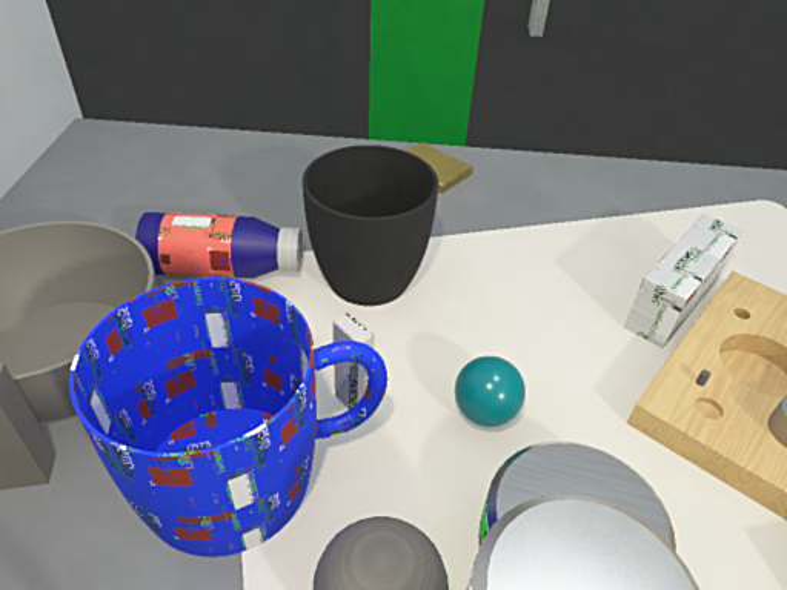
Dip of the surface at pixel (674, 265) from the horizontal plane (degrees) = 0
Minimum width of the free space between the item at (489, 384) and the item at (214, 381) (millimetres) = 47
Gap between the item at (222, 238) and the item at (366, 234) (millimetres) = 8
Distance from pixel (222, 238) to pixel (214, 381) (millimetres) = 109
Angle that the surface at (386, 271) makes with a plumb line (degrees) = 9
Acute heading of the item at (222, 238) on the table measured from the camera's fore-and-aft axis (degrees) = 89
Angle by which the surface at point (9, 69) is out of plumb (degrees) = 0
